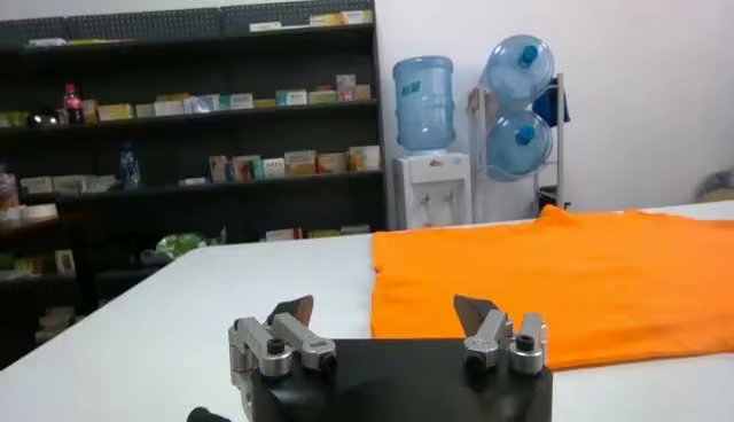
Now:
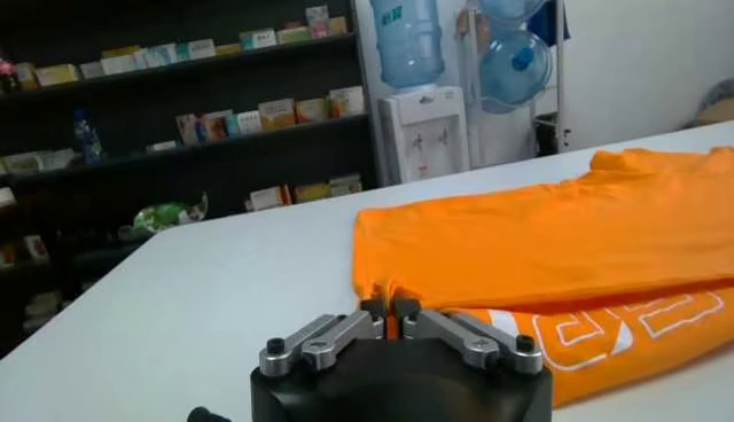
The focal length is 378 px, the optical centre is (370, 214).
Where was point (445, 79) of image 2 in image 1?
[455, 147]
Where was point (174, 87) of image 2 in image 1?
[212, 131]
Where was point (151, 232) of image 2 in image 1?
[171, 258]
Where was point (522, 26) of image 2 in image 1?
[528, 107]
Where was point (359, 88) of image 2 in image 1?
[376, 147]
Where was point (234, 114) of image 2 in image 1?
[261, 159]
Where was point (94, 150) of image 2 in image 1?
[133, 179]
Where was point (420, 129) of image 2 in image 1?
[428, 188]
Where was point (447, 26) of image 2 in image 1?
[460, 102]
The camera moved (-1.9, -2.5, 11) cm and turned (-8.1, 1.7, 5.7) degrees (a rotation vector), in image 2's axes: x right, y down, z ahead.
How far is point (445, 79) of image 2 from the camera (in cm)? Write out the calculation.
Same point in image 1: (455, 147)
Lens distortion: small
Corrected for the turn = (455, 147) rotated by (8.1, -1.7, -5.7) degrees = (436, 83)
Parallax in x = 436 - 445 = -9 px, too small to triangulate
Estimated depth ~ 163.8 cm
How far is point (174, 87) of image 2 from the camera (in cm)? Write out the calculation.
Same point in image 1: (212, 131)
Lens distortion: small
Corrected for the turn = (212, 131) rotated by (8.1, -1.7, -5.7) degrees = (181, 89)
Parallax in x = 181 - 174 = 7 px, too small to triangulate
Estimated depth ~ 167.3 cm
